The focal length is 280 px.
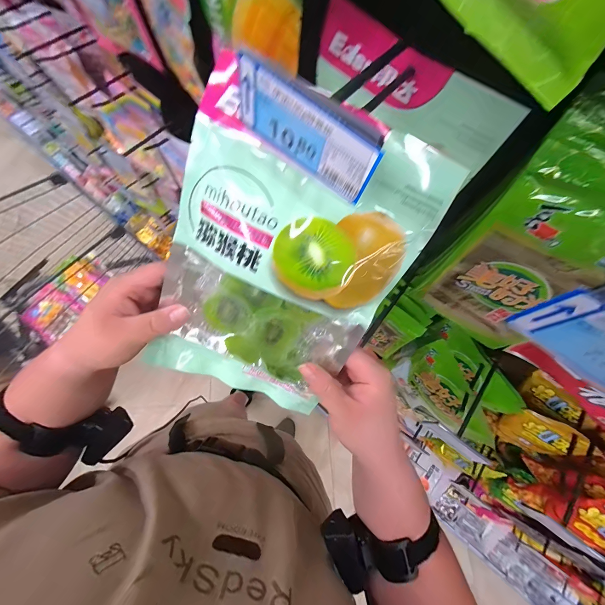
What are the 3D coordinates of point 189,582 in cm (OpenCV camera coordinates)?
(-8.6, 21.2, 21.3)

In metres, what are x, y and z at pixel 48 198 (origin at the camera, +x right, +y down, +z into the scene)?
(-0.916, -0.376, 1.015)

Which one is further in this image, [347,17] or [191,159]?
[347,17]

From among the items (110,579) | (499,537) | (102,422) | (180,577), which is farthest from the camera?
(499,537)

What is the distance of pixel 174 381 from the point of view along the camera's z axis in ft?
4.862

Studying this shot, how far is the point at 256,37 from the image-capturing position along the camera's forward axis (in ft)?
0.978

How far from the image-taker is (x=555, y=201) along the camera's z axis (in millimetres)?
203

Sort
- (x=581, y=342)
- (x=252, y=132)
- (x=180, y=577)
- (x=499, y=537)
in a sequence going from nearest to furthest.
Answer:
(x=581, y=342) < (x=252, y=132) < (x=180, y=577) < (x=499, y=537)

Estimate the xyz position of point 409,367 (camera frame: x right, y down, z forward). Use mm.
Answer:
(212, 128, 556)

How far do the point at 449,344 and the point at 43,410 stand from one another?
0.559 m

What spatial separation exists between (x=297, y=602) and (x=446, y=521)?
1.305 m

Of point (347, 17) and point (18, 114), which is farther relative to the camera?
point (18, 114)

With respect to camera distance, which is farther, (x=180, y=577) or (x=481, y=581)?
(x=481, y=581)

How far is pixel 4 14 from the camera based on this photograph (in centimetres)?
61.8

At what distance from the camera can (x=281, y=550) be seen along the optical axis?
0.259 metres

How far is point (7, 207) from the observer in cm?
94.8

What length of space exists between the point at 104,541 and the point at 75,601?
3.7 centimetres

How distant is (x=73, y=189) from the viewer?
1.047 metres

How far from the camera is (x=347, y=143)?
0.136 m

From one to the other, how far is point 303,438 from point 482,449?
2.796 ft

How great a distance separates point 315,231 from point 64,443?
34.2cm

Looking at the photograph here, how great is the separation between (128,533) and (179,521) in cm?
4.8

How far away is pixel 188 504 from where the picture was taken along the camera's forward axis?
0.282m
